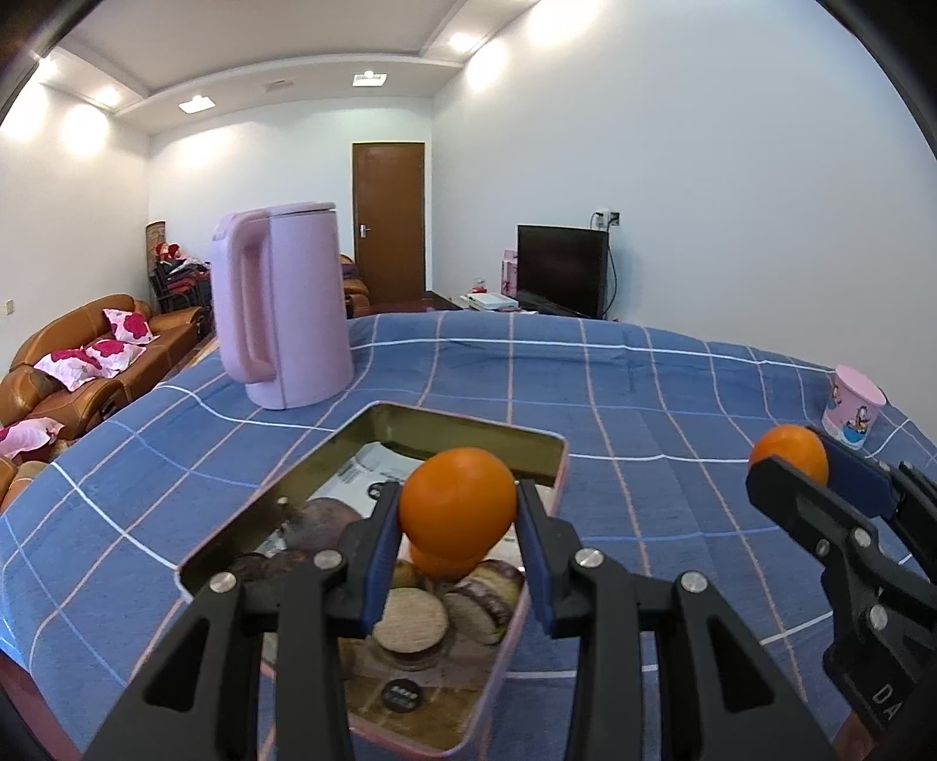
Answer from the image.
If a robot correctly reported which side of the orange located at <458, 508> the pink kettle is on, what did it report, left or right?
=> left
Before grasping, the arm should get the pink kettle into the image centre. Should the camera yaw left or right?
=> left
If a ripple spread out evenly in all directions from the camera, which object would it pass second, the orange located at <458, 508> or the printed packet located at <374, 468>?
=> the printed packet
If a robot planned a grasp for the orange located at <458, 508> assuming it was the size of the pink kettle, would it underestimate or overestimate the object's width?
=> overestimate
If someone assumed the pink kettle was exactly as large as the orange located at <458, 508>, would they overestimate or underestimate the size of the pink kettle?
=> underestimate
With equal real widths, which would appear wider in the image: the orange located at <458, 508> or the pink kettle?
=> the orange
